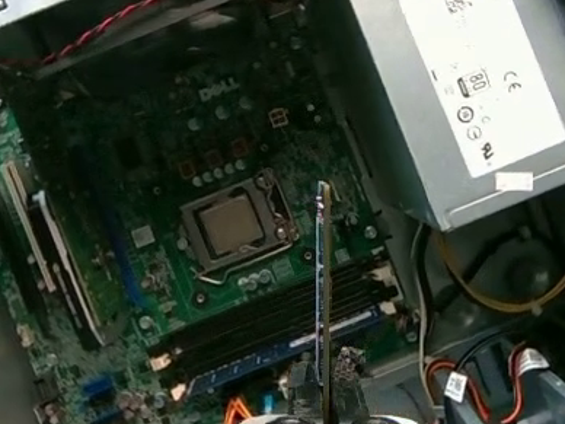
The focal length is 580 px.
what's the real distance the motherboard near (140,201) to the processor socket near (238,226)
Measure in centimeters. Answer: Roughly 6.6 centimeters.
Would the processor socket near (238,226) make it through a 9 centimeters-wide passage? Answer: yes
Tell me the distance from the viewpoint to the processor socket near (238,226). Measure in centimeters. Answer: I'd estimate 36.8 centimeters.
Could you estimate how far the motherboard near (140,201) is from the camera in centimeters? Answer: The camera is 37.4 centimeters from the motherboard near (140,201).
